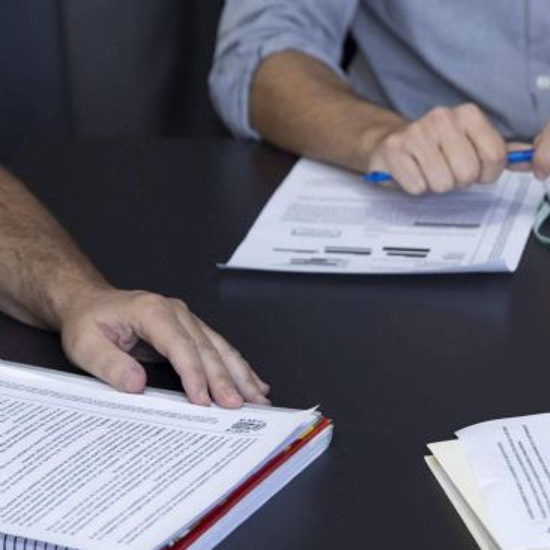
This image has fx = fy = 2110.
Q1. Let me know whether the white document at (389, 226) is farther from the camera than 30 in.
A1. Yes

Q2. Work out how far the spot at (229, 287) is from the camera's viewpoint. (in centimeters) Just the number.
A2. 145.9

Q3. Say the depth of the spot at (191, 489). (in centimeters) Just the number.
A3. 119.5

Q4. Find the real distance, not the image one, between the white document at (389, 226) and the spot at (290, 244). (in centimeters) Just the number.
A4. 8.0

